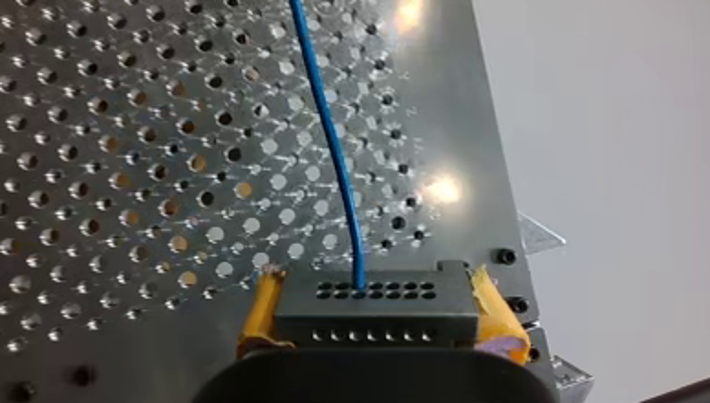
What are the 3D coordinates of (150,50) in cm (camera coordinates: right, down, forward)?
(-10.7, -7.9, 29.3)

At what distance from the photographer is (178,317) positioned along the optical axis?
0.298 metres

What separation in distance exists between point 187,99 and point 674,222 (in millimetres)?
322

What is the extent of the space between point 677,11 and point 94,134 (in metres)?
0.359

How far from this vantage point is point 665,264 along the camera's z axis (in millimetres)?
374

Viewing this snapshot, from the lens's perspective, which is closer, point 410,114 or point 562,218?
point 410,114

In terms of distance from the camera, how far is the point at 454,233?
0.320m

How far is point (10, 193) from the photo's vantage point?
0.285 m

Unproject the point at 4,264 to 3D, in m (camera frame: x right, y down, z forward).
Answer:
(-0.179, 0.032, 0.285)

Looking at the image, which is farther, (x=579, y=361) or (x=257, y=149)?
(x=579, y=361)

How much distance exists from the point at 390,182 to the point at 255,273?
91mm

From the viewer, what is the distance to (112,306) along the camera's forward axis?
0.294 metres

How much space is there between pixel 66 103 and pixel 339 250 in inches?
6.33

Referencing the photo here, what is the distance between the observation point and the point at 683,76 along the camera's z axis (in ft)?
1.175

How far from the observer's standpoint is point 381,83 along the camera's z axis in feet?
1.025

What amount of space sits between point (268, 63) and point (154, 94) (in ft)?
0.202

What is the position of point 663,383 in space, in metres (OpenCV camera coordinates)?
(0.220, 0.130, 0.389)

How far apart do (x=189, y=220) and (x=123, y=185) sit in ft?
0.125

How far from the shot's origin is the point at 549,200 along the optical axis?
1.159 feet

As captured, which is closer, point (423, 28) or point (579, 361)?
point (423, 28)

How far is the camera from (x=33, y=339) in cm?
28.7
